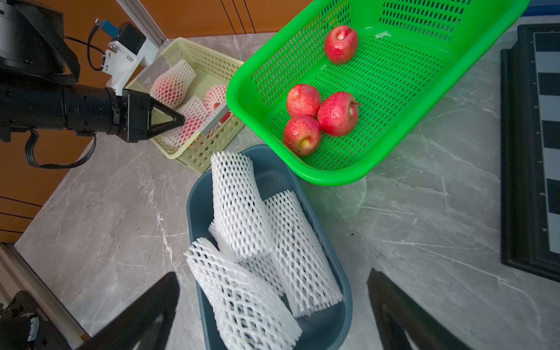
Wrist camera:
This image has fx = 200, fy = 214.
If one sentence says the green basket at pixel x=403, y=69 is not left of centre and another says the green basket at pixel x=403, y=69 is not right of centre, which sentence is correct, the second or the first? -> The first
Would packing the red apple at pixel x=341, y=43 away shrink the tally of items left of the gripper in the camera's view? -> No
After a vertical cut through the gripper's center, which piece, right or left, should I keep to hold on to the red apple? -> Right
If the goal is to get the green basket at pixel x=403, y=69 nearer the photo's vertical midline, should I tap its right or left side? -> Right
